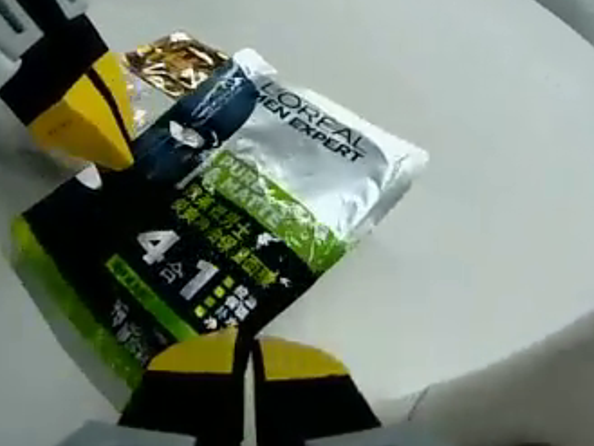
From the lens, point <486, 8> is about 50.3 cm away.
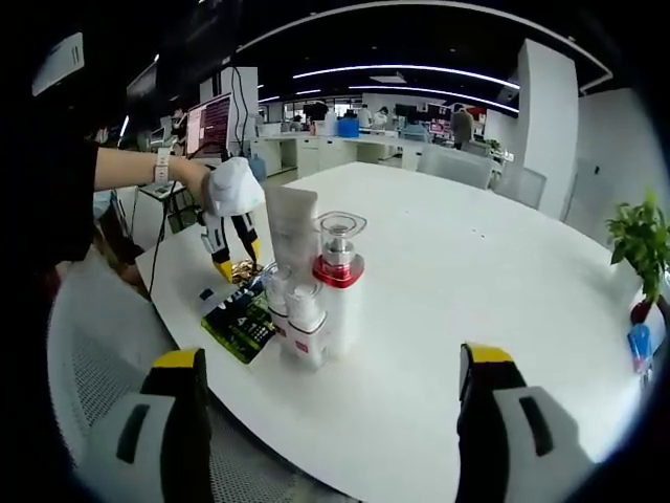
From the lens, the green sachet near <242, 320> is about 27.9 cm away.
